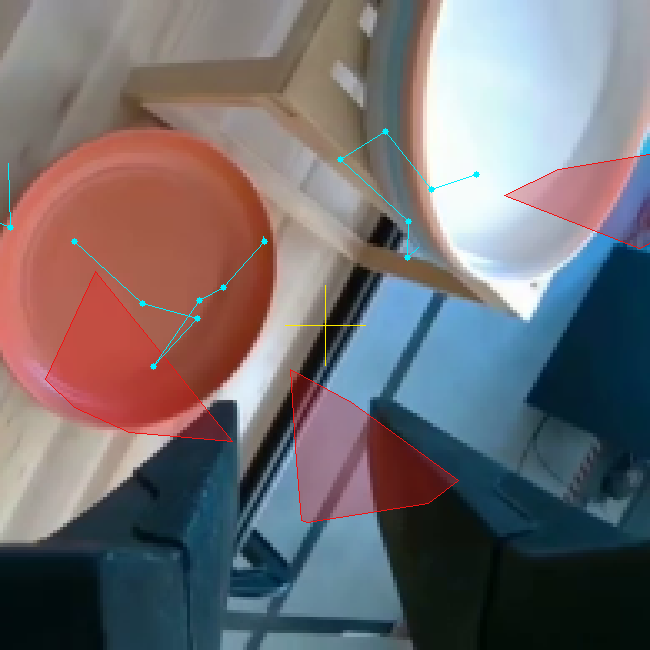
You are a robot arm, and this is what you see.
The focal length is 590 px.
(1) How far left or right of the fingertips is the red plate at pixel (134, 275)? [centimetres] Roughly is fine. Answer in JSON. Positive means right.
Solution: {"right_cm": -9}
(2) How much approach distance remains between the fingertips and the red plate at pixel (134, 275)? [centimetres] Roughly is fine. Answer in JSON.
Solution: {"value_cm": 28}
